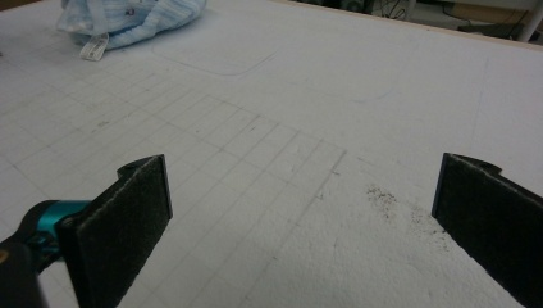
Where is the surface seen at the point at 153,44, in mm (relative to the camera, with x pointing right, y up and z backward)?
(-148, 137, -346)

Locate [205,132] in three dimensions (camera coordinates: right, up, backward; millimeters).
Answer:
(-52, 16, -221)

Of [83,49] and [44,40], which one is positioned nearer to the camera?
[83,49]

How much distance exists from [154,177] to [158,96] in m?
0.200

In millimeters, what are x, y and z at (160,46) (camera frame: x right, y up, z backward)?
(-135, 131, -339)

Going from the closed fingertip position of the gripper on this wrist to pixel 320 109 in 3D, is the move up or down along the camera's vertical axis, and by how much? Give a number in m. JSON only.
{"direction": "up", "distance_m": 0.044}

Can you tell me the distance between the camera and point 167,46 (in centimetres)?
33.9

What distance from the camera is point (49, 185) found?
187 millimetres

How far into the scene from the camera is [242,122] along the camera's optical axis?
0.228 meters

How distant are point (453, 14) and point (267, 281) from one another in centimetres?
254.1

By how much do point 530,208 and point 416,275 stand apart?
0.302 ft

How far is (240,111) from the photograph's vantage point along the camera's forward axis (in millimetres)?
240

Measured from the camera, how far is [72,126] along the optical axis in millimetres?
233

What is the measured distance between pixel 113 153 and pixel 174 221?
85mm

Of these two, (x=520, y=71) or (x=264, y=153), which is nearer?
(x=264, y=153)

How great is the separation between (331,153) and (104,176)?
159 mm

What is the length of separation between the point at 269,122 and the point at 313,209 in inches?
3.48

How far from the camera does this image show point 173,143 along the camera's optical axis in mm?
213

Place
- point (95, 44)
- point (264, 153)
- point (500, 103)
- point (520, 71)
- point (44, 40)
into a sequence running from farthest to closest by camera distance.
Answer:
point (44, 40) > point (95, 44) > point (520, 71) > point (500, 103) > point (264, 153)

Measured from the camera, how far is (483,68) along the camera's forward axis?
278 millimetres

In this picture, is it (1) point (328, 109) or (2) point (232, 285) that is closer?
(2) point (232, 285)

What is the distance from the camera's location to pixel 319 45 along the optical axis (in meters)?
0.327

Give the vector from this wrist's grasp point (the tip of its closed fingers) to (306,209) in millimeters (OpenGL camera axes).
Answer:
(12, -27, -54)

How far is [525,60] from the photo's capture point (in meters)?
0.287

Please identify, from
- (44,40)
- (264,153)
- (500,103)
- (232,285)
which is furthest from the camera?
(44,40)

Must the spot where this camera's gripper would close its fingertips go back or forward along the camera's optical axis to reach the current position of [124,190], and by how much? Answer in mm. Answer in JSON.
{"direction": "back", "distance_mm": 44}

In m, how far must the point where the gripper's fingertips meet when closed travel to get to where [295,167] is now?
0.079
